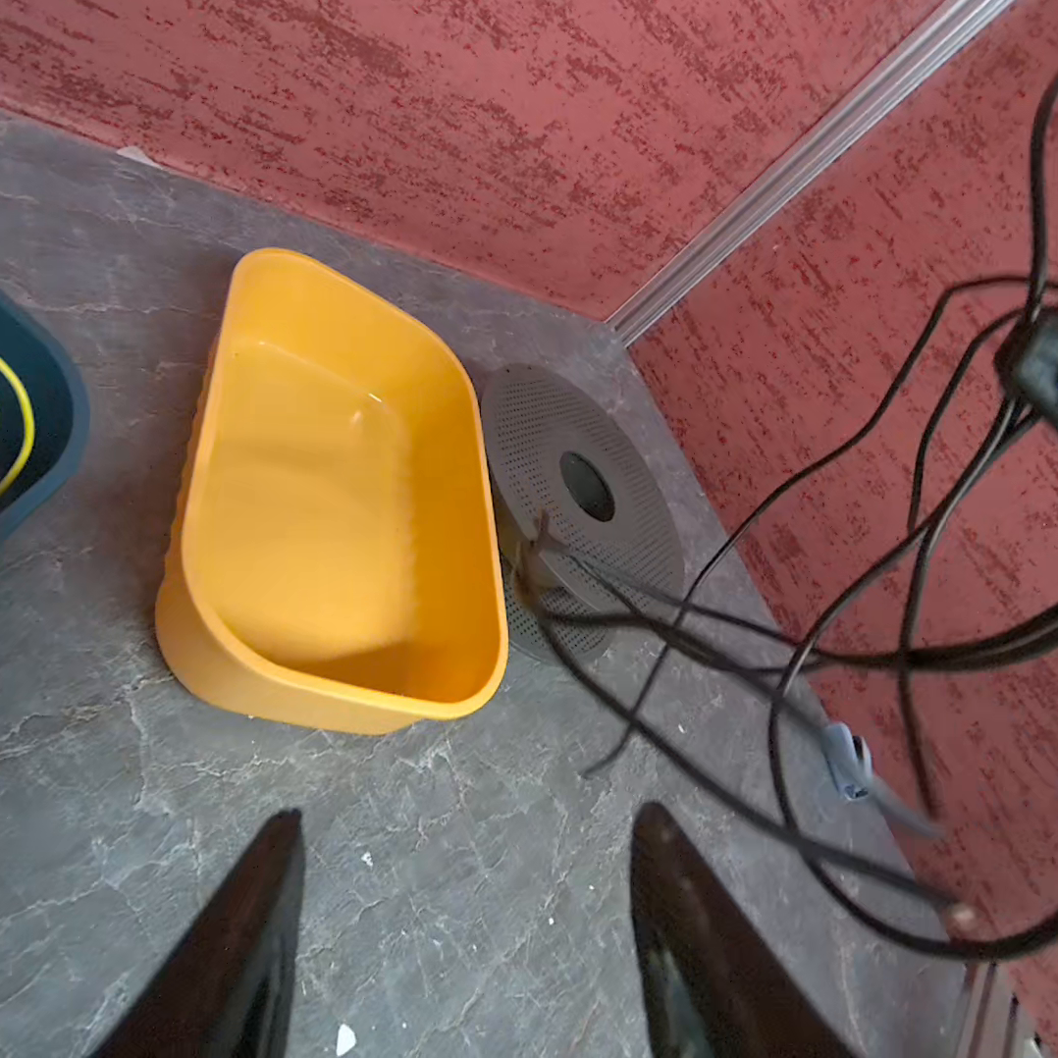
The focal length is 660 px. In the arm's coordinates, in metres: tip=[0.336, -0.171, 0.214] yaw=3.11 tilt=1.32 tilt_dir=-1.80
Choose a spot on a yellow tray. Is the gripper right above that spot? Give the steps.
Yellow tray: pixel (339, 696)
Where the gripper would land: (55, 1032)
Offset right in the picture ≈ 0.048 m
Offset up in the picture ≈ 0.093 m
Picture right, in the arm's axes = (cos(yaw), sin(yaw)) = (cos(3.11), sin(3.11)) = (-1.000, 0.032)
Picture up, in the arm's axes = (-sin(yaw), cos(yaw)) = (-0.032, -1.000)
Move = offset right * picture right + offset up * picture up = 0.048 * (-1.000, 0.032) + 0.093 * (-0.032, -1.000) = (-0.051, -0.091) m
Target = tip + move = (0.336, -0.171) + (-0.051, -0.091) = (0.285, -0.262) m
Length of the move = sqrt((-0.051)^2 + (-0.091)^2) = 0.104 m
Lined up (within 0.02 m)? 0.104 >= 0.02, so no
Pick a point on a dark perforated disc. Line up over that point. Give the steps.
Dark perforated disc: pixel (635, 534)
Where the gripper would land: (55, 1032)
Offset right in the picture ≈ 0.263 m
Offset up in the picture ≈ 0.274 m
Picture right, in the arm's axes = (cos(yaw), sin(yaw)) = (cos(3.11), sin(3.11)) = (-1.000, 0.032)
Picture up, in the arm's axes = (-sin(yaw), cos(yaw)) = (-0.032, -1.000)
Move = offset right * picture right + offset up * picture up = 0.263 * (-1.000, 0.032) + 0.274 * (-0.032, -1.000) = (-0.272, -0.266) m
Target = tip + move = (0.336, -0.171) + (-0.272, -0.266) = (0.064, -0.437) m
Length of the move = sqrt((-0.272)^2 + (-0.266)^2) = 0.380 m
Lined up already (within 0.02 m)? 0.380 >= 0.02, so no
